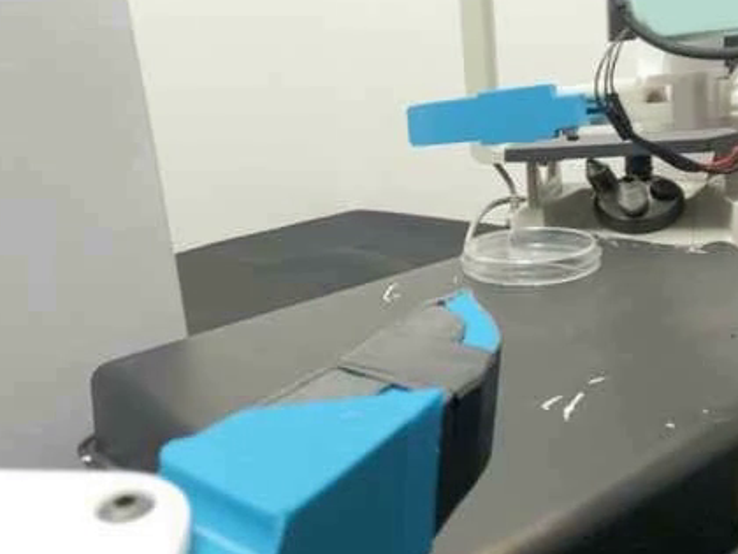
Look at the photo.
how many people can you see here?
there are no people in view.
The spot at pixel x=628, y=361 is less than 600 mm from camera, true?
Yes
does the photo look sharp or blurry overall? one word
blurry
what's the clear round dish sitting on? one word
table
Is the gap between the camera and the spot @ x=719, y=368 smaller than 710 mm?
Yes
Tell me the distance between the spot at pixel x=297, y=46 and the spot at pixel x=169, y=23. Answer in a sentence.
A straight line from the spot at pixel x=297, y=46 to the spot at pixel x=169, y=23 would be 234 mm long.
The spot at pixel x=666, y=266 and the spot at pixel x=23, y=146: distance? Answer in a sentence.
The 3D distance between the spot at pixel x=666, y=266 and the spot at pixel x=23, y=146 comes to 336 mm.
